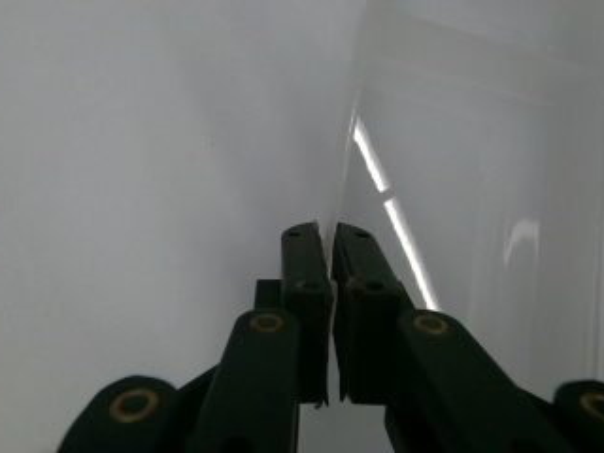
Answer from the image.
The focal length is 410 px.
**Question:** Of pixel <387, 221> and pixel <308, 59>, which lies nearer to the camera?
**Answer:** Pixel <387, 221>.

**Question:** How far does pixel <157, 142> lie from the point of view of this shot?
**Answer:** 12.3 centimeters.

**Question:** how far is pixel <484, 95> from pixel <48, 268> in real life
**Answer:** 12.8 centimeters.

